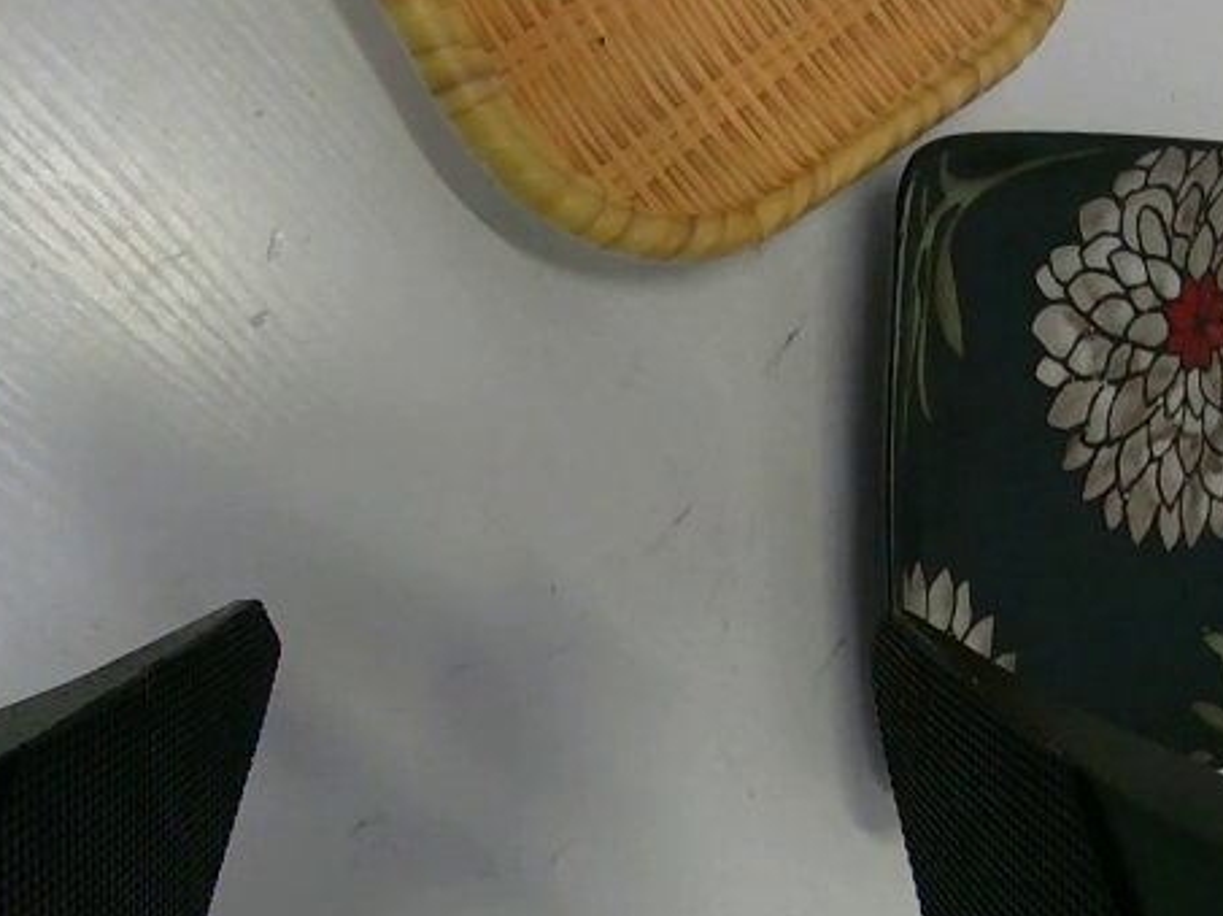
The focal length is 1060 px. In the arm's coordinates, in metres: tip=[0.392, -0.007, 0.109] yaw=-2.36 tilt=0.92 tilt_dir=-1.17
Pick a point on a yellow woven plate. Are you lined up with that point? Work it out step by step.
Yellow woven plate: pixel (676, 39)
Spot straight below the gripper: (392, 555)
Error right in the picture ≈ 0.060 m
Error up in the picture ≈ 0.119 m
Picture right, in the arm's axes = (cos(yaw), sin(yaw)) = (cos(-2.36), sin(-2.36)) = (-0.710, -0.704)
Picture up, in the arm's axes = (-sin(yaw), cos(yaw)) = (0.704, -0.710)
Move = error right × picture right + error up × picture up = 0.060 × (-0.710, -0.704) + 0.119 × (0.704, -0.710) = (0.041, -0.127) m
Target = tip + move = (0.392, -0.007) + (0.041, -0.127) = (0.433, -0.134) m
Distance to move = √(0.041² + (-0.127)²) = 0.133 m
Lined up (within 0.02 m)? 0.133 ≥ 0.02, so no
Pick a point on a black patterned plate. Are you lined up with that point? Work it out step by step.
Black patterned plate: pixel (1127, 371)
Spot straight below the gripper: (392, 555)
Error right in the picture ≈ 0.222 m
Error up in the picture ≈ 0.050 m
Picture right, in the arm's axes = (cos(yaw), sin(yaw)) = (cos(-2.36), sin(-2.36)) = (-0.710, -0.704)
Picture up, in the arm's axes = (-sin(yaw), cos(yaw)) = (0.704, -0.710)
Move = error right × picture right + error up × picture up = 0.222 × (-0.710, -0.704) + 0.050 × (0.704, -0.710) = (-0.122, -0.192) m
Target = tip + move = (0.392, -0.007) + (-0.122, -0.192) = (0.270, -0.199) m
Distance to move = √((-0.122)² + (-0.192)²) = 0.227 m
Lined up (within 0.02 m)? 0.227 ≥ 0.02, so no
